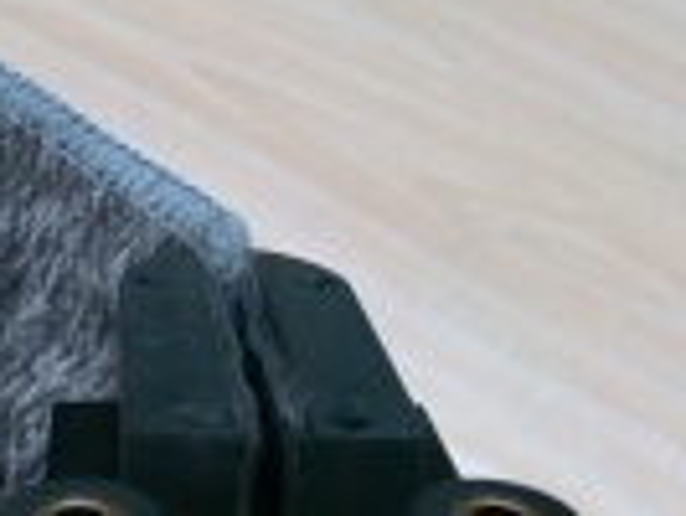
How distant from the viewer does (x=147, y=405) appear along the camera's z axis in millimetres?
71

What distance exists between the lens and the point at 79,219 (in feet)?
0.33

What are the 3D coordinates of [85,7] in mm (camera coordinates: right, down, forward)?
(-77, -75, 329)

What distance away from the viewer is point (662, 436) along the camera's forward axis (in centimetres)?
25.6

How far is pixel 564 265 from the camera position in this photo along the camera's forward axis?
286 mm

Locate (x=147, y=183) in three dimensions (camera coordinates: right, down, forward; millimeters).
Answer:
(-18, -7, 103)

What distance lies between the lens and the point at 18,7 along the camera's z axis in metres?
0.33

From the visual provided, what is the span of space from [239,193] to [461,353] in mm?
69

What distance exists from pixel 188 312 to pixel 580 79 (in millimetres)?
267

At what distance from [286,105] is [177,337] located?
0.23 meters

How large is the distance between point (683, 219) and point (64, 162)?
0.23m

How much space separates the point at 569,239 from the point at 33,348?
20.8cm

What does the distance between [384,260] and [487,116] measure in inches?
2.53

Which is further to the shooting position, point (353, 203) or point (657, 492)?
point (353, 203)

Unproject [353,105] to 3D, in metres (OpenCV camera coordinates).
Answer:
(0.002, -0.042, 0.315)

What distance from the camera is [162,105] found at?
30.4 cm

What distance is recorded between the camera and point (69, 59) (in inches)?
12.25

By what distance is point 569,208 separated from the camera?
299 mm

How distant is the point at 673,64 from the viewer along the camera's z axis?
1.136ft
